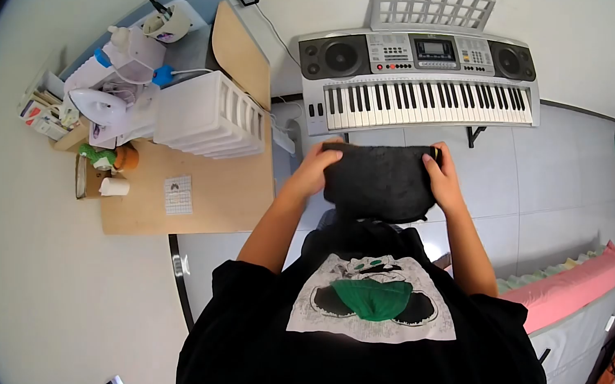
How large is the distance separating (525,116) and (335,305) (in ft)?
3.385

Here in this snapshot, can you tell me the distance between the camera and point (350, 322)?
0.212m

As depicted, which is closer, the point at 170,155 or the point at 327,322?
the point at 327,322

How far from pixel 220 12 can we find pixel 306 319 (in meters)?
0.638

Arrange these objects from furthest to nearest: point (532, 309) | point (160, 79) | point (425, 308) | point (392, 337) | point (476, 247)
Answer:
point (532, 309) → point (160, 79) → point (476, 247) → point (425, 308) → point (392, 337)

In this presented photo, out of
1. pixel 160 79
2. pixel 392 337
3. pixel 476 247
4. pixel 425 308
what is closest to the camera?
pixel 392 337

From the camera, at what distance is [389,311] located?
0.225m

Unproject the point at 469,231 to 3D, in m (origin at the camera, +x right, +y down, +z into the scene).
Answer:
(0.268, 0.066, 0.352)

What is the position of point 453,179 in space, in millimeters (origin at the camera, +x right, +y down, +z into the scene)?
(237, -23, 359)

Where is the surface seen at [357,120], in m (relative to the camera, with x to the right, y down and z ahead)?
(0.165, -0.243, 0.812)

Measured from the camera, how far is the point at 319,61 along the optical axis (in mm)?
784

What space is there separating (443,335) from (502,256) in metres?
1.619

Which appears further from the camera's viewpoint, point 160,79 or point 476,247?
point 160,79

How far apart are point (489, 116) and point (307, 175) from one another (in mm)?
785

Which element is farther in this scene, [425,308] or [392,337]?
[425,308]

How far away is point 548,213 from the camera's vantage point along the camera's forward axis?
3.708 feet

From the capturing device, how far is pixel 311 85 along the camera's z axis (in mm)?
797

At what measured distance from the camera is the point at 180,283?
1.580 metres

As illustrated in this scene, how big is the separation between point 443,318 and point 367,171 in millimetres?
263

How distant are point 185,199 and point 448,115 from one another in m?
0.996

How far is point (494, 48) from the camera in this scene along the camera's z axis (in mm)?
655

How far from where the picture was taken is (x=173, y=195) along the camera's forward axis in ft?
2.838

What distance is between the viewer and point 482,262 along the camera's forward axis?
33.7 centimetres
